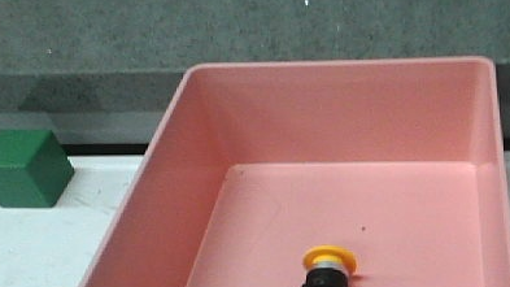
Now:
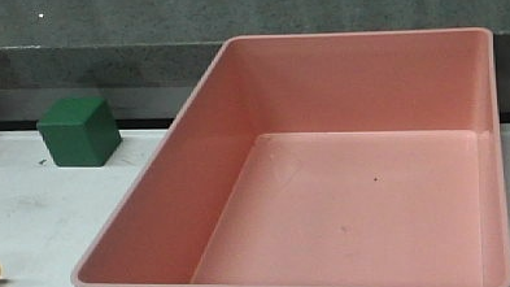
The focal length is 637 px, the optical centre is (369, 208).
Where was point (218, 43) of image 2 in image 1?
[179, 71]
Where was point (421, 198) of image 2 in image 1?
[415, 253]
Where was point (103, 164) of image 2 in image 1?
[53, 205]
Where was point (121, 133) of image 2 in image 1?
[73, 162]
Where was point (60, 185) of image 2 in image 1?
[5, 233]
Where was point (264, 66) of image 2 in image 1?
[233, 97]
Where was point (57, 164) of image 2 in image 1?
[1, 205]
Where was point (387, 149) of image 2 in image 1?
[375, 188]
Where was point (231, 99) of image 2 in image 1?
[197, 139]
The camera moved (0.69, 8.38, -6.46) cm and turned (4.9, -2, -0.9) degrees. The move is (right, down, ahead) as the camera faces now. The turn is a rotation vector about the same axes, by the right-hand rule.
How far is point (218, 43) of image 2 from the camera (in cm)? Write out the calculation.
Same point in image 1: (179, 71)
Lens distortion: small
With the camera's turn undone = (179, 71) rotated by (-4.9, 2, 0.9) degrees = (207, 125)
Shift in y = 125 - 43 = 82 px
Pixels from centre = 125 - 208 = -83 px
Depth = (focal length · move down - pixels from centre · move ahead) / shift = (637 · 8.38 - (-83) · (-6.46)) / 82 = (5338.06 - 536.18) / 82 = 4801.88 / 82 = 58.6 cm
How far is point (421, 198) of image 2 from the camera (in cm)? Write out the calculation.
Same point in image 1: (415, 253)
Lens distortion: small
With the camera's turn undone = (415, 253) rotated by (-4.9, 2, 0.9) degrees = (437, 309)
Shift in y = 309 - 198 = 111 px
Pixels from centre = 309 - 208 = 101 px
Depth = (focal length · move down - pixels from centre · move ahead) / shift = (637 · 8.38 - 101 · (-6.46)) / 111 = (5338.06 - (-652.46)) / 111 = 5990.52 / 111 = 54.0 cm
